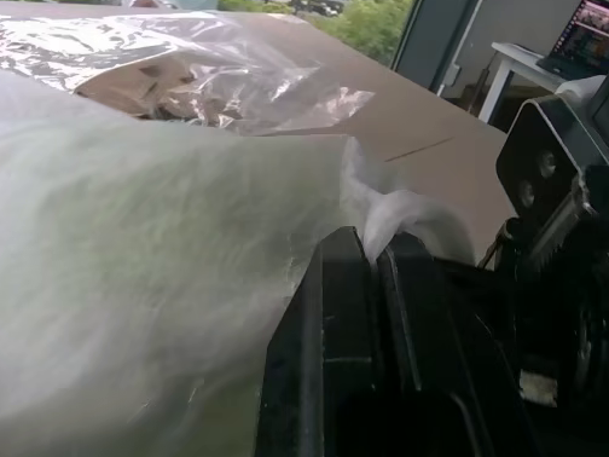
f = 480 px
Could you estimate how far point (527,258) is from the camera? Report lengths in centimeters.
10.9 centimeters
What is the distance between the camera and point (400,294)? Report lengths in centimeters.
6.8 centimeters
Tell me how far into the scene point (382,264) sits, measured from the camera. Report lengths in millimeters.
78 millimeters
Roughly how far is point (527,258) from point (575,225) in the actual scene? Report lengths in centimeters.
1.4 centimeters
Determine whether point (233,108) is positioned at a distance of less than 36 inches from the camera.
Yes
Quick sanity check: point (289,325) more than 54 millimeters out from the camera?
Yes
